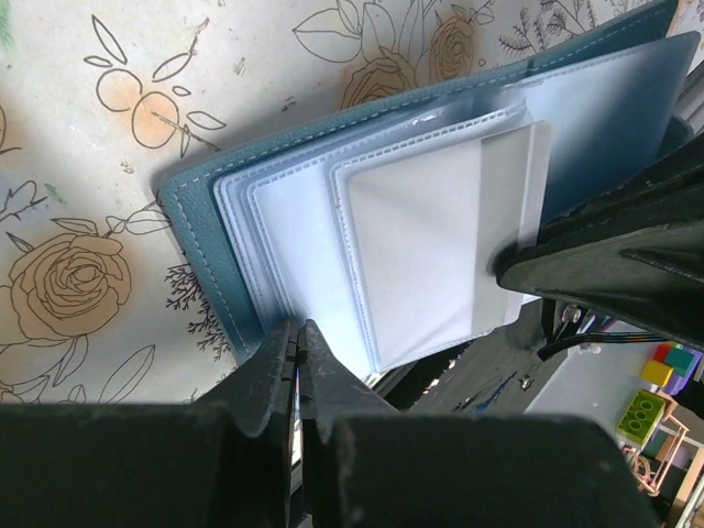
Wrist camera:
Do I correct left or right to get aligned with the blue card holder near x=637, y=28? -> Right!
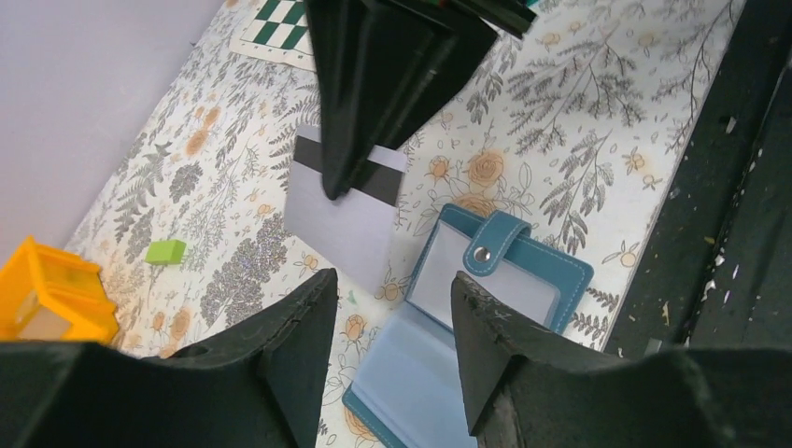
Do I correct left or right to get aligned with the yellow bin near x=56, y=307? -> Left!
